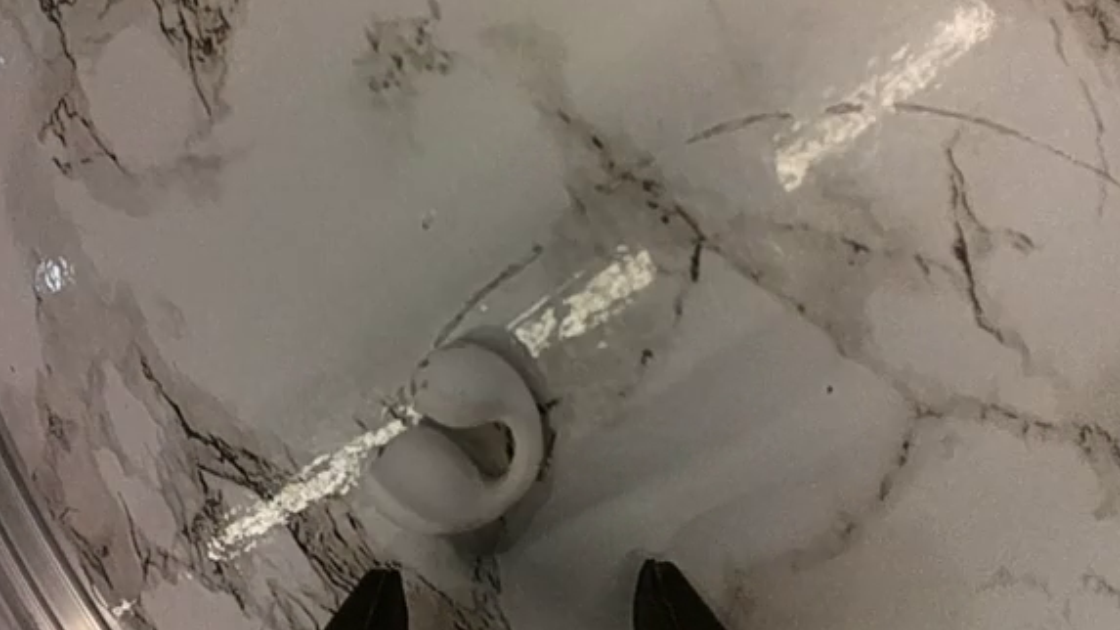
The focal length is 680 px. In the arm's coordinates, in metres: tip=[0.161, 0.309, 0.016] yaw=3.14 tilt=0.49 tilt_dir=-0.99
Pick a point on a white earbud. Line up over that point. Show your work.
White earbud: at (425, 486)
Going straight down, the gripper lands at: (534, 577)
Gap right in the image: about -0.015 m
Gap up in the image: about 0.017 m
Image right, in the arm's axes = (cos(yaw), sin(yaw)) = (cos(3.14), sin(3.14)) = (-1.000, 0.002)
Image up, in the arm's axes = (-sin(yaw), cos(yaw)) = (-0.002, -1.000)
Move = gap right * image right + gap up * image up = -0.015 * (-1.000, 0.002) + 0.017 * (-0.002, -1.000) = (0.015, -0.017) m
Target = tip + move = (0.161, 0.309) + (0.015, -0.017) = (0.176, 0.292) m
Length of the move = sqrt(0.015^2 + (-0.017)^2) = 0.023 m
Lined up to begin with (within 0.02 m)? 0.023 >= 0.02, so no
